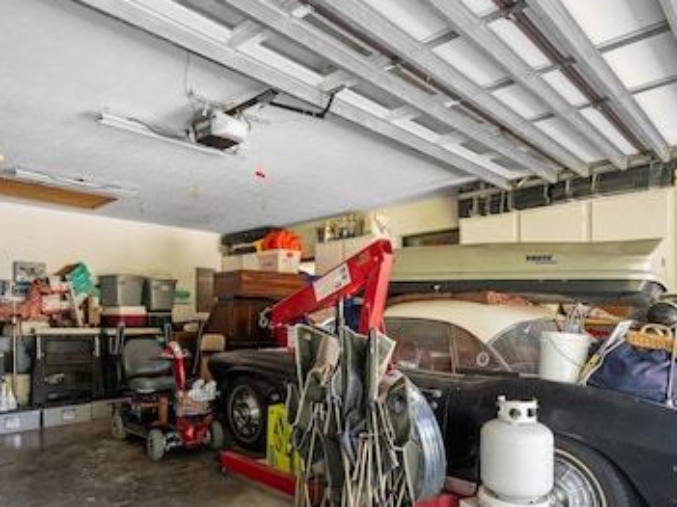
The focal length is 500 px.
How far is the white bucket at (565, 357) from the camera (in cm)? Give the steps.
Endpoints: (539, 357), (588, 357)
Actual span ≈ 27.6 cm
Apparent span = 588 − 539 = 49 px
Depth = focal length × actual span / apparent span = 500 × 27.6 / 49 = 281.6 cm
